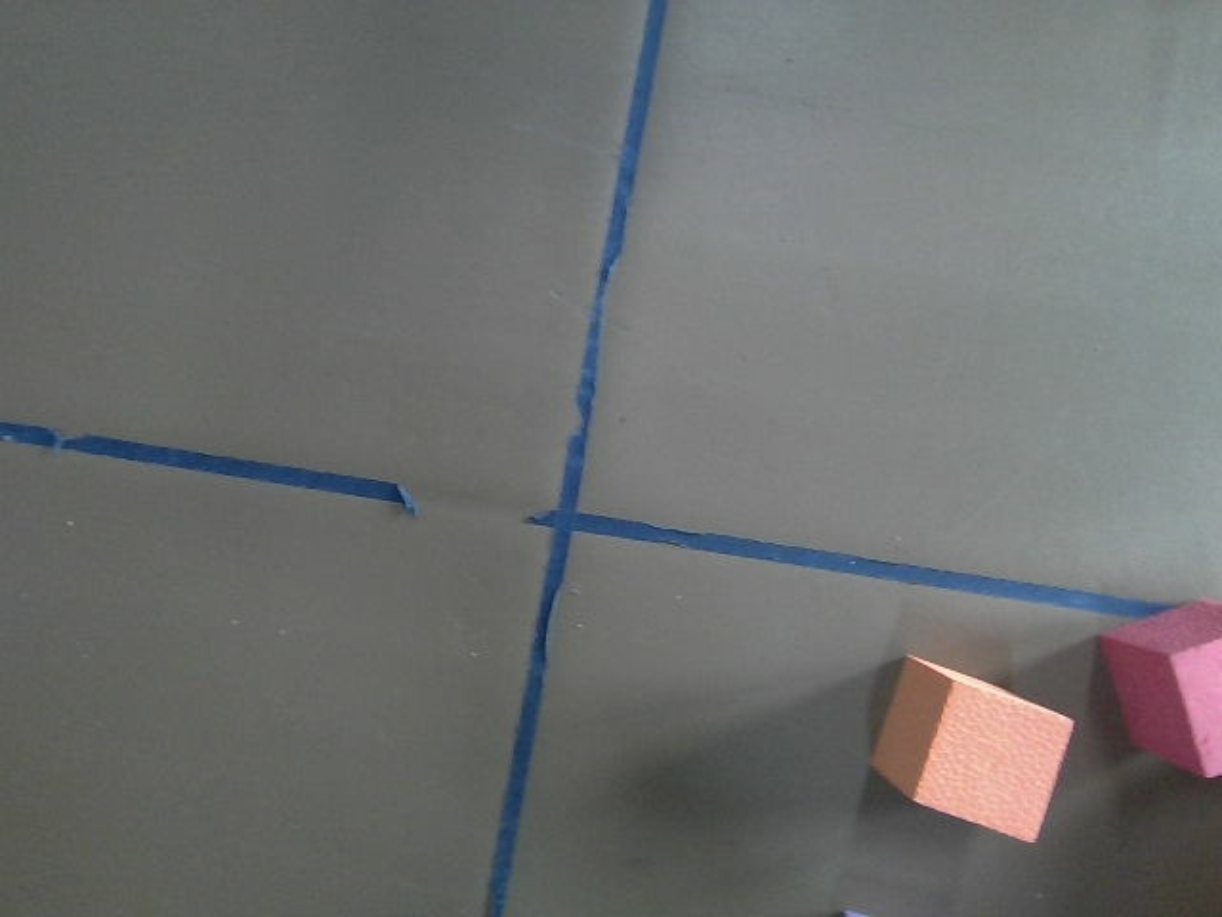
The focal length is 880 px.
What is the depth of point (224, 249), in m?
0.466
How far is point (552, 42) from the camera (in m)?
0.475
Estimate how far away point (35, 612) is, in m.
0.457
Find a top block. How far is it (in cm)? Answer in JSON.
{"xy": [1165, 658], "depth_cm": 41.7}
